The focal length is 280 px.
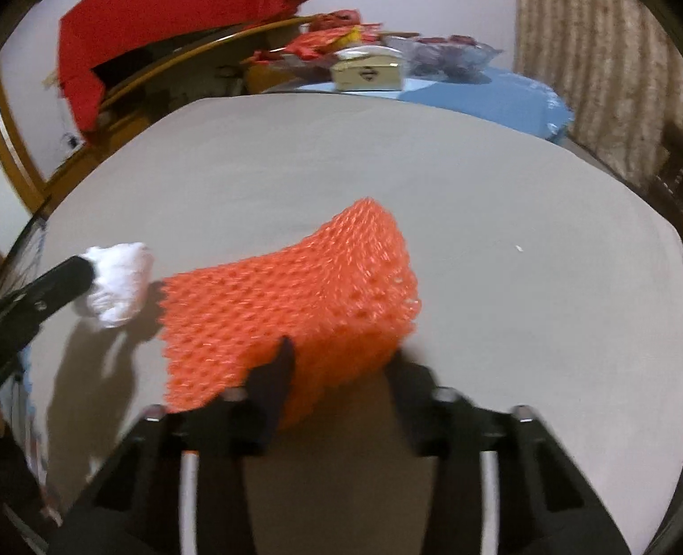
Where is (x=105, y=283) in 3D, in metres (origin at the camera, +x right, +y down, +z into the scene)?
(-0.124, 0.003, 0.104)

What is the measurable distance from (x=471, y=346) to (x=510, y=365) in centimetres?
2.4

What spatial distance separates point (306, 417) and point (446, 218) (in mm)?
152

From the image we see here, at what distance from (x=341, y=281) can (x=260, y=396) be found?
66 mm

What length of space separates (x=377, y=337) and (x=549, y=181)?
9.13 inches

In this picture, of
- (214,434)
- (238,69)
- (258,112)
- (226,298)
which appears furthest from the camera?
(238,69)

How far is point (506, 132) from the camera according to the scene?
0.830 ft

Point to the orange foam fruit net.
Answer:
(294, 306)

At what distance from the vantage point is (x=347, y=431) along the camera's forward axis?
0.11 m

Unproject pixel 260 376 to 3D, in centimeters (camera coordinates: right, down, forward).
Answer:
(-2.8, 3.5, 8.9)

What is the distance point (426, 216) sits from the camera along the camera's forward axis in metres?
0.18

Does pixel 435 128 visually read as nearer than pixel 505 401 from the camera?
No

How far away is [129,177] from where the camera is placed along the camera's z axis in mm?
353

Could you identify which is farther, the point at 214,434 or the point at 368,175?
the point at 368,175

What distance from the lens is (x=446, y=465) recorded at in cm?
5.2

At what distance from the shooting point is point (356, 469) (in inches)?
3.84

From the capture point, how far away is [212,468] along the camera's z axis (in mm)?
48

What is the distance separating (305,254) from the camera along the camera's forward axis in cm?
15.0
